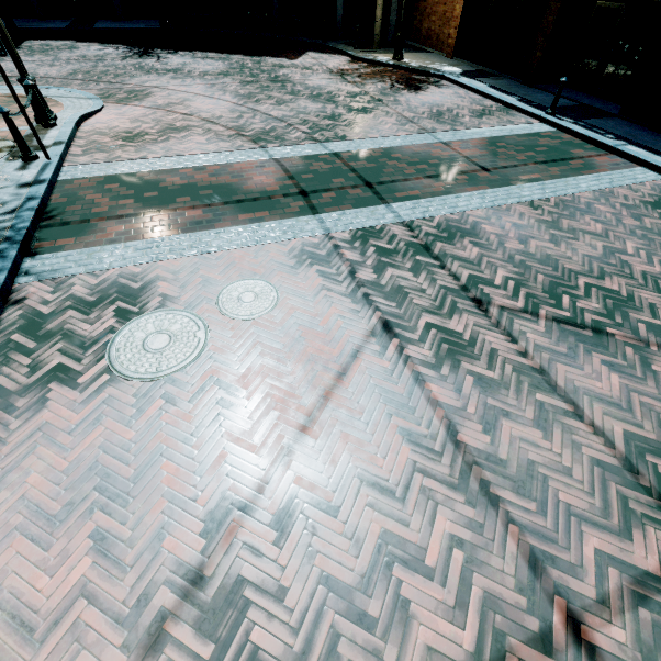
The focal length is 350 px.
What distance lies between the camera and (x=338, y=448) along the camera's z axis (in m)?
3.11

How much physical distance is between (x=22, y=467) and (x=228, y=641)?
218cm

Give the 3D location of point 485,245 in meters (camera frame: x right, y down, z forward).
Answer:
(2.40, -1.32, 5.36)

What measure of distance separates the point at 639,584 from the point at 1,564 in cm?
444

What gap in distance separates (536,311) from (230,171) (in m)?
5.97

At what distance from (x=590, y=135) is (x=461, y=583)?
10630 mm

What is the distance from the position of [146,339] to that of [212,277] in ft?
3.97

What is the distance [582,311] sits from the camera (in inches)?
173

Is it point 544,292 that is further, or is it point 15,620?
point 544,292

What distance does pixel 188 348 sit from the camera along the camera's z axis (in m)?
3.82

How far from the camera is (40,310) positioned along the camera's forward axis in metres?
4.18

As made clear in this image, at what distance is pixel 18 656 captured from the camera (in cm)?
219

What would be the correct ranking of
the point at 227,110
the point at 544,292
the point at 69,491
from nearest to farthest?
1. the point at 69,491
2. the point at 544,292
3. the point at 227,110

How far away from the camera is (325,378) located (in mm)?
3611

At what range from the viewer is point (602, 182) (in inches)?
277

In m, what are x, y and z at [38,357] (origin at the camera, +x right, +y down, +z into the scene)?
(-3.03, 0.27, 3.71)

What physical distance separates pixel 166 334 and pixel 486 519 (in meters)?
3.58

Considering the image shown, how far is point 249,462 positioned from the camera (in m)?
3.01

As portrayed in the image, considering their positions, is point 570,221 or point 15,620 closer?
point 15,620

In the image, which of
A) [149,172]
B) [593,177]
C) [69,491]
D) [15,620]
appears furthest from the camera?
[593,177]

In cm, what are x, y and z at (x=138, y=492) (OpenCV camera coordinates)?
(-151, 128, 283)

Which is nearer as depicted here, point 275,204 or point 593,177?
point 275,204

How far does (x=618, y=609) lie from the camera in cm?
238
